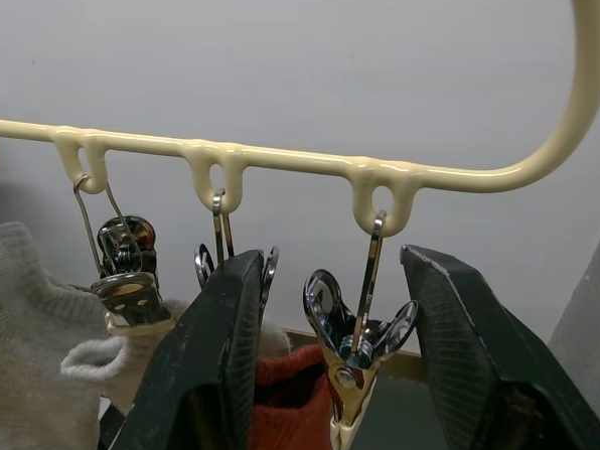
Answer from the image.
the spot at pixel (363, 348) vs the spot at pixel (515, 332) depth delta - 3.9 centimeters.
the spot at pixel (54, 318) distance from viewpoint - 16.6 centimeters.
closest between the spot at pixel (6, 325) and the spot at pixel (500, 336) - The spot at pixel (500, 336).
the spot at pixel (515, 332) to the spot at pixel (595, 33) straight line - 5.7 centimeters.
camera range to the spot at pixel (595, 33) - 7.1 centimeters.
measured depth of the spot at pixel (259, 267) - 9.5 centimeters.
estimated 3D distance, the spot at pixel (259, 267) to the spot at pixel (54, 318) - 12.2 centimeters.
